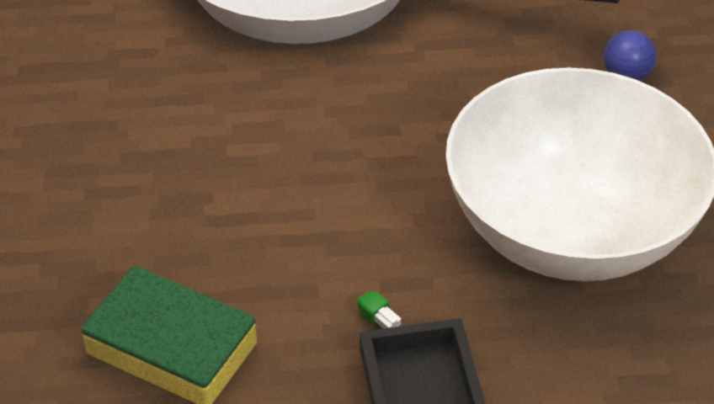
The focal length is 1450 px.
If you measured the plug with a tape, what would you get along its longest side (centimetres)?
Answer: 3.3
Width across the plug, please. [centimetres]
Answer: 2.0
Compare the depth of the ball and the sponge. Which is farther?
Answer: ball
